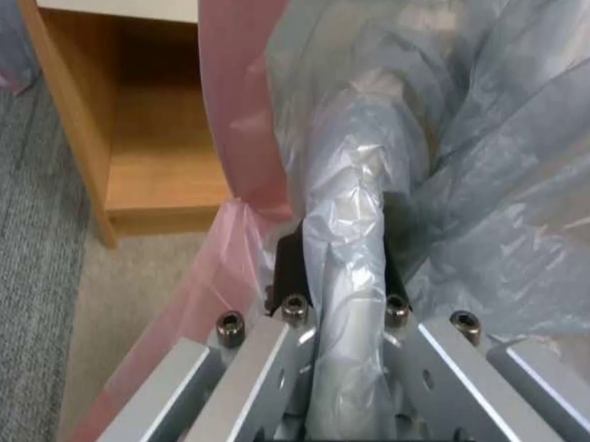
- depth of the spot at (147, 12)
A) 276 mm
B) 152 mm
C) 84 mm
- A
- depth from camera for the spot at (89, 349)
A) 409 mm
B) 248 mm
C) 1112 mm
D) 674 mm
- A
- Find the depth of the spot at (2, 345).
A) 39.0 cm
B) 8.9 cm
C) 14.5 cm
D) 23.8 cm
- A
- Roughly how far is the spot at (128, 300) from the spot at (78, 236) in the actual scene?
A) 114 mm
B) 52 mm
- A
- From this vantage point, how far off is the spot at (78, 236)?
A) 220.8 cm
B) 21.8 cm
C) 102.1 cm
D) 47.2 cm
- D
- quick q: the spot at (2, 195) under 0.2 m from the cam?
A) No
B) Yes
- A
